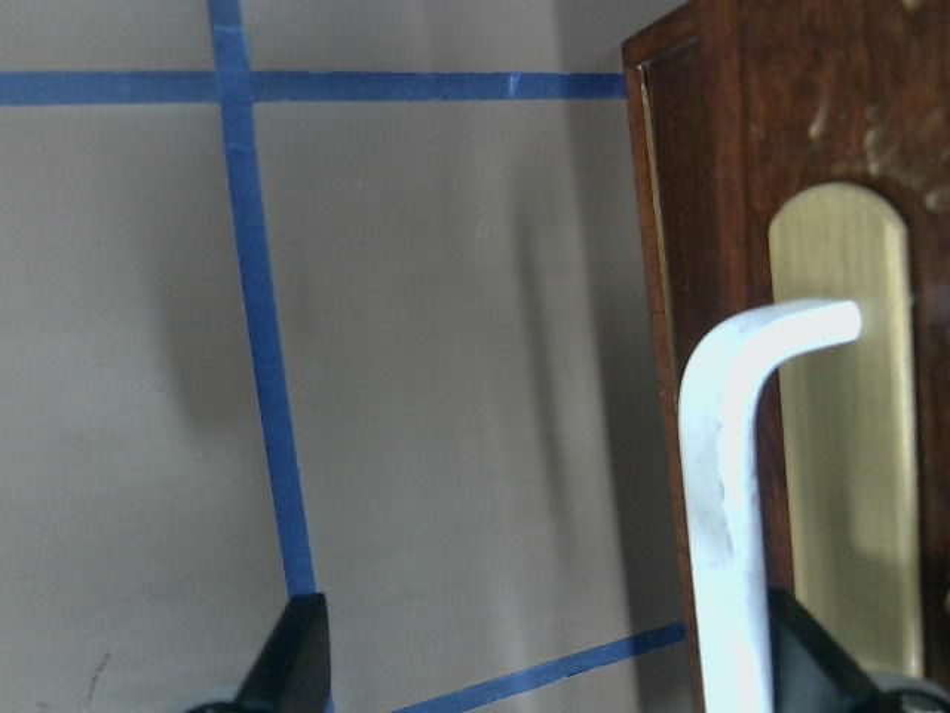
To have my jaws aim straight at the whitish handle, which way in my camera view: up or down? Up
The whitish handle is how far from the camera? 13.9 centimeters
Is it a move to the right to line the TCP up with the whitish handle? Yep
